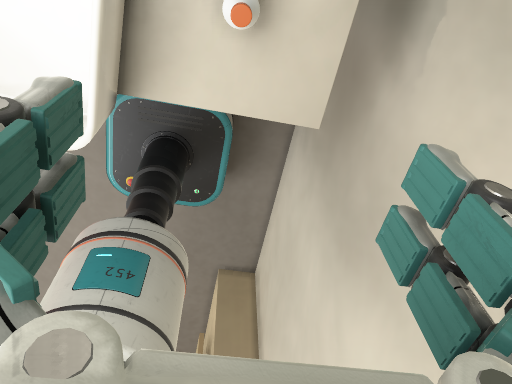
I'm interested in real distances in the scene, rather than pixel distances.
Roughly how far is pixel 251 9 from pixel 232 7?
0.03 meters

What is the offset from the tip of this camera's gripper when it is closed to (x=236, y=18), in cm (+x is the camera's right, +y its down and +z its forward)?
(-2.2, -21.3, 34.7)

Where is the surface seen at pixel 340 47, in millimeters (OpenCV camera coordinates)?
(142, -243, 655)

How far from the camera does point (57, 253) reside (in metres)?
2.00

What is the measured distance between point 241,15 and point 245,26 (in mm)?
14

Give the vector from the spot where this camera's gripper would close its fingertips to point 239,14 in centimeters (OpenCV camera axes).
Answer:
(-1.8, -21.7, 34.4)

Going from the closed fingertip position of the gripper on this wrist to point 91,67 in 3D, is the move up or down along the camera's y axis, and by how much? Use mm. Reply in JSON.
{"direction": "up", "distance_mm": 162}

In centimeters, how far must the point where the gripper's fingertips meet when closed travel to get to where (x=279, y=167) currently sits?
163.3

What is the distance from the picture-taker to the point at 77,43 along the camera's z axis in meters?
0.62

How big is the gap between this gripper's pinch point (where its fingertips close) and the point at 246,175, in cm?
164.4

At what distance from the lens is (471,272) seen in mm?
109

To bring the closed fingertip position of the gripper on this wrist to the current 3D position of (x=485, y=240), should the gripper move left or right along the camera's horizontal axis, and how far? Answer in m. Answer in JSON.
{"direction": "right", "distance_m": 0.066}

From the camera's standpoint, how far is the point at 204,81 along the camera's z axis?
67.8 centimetres

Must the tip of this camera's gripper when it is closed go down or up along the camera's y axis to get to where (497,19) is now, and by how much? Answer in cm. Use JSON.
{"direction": "up", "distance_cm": 22.1}

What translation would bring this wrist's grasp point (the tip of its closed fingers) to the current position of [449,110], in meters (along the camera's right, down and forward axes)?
(0.297, -0.116, 0.443)

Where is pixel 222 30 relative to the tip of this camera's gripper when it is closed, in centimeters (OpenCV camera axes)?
(-5.2, -25.5, 48.5)

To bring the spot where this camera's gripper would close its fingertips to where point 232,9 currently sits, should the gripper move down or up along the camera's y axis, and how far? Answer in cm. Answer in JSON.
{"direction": "up", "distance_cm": 22.2}

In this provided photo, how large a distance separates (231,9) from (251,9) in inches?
1.24

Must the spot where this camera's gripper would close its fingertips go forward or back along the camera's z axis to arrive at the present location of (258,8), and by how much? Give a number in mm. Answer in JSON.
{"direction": "forward", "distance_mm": 385}

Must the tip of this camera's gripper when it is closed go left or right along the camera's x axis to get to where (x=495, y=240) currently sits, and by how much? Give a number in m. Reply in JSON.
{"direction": "right", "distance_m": 0.066}
